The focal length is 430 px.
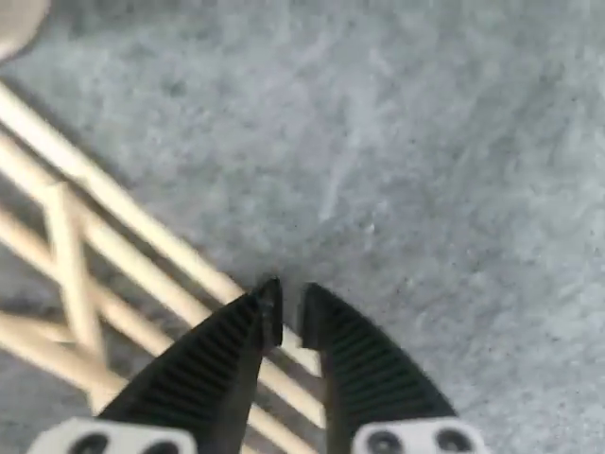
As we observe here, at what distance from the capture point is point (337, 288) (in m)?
0.132

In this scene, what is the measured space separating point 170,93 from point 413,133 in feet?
0.219

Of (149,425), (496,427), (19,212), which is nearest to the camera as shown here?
(149,425)

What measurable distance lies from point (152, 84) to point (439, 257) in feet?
0.323

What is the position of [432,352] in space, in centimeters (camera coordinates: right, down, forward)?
(4.7, 4.6, 15.1)

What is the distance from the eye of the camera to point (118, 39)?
0.096m

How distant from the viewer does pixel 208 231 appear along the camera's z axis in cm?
11.5

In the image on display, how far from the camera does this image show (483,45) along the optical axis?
0.394ft

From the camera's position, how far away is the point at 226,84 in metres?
0.105

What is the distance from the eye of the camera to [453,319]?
0.487ft

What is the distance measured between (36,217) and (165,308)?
0.039 m

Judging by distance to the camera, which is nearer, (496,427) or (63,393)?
(63,393)

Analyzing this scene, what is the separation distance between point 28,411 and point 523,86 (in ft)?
0.549

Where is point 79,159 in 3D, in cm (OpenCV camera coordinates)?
(-5.1, -1.5, 10.2)

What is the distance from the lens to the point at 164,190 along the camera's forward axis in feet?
0.357

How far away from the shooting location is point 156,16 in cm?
9.7

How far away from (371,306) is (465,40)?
0.271ft

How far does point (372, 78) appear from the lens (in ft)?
0.377

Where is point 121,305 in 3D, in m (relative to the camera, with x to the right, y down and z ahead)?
(-0.047, 0.022, 0.114)

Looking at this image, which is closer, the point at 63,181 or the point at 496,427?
the point at 63,181

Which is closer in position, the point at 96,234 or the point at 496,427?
the point at 96,234

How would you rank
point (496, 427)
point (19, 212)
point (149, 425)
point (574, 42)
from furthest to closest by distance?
point (496, 427) > point (574, 42) > point (19, 212) > point (149, 425)

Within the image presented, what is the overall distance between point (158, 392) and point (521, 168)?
0.122 meters
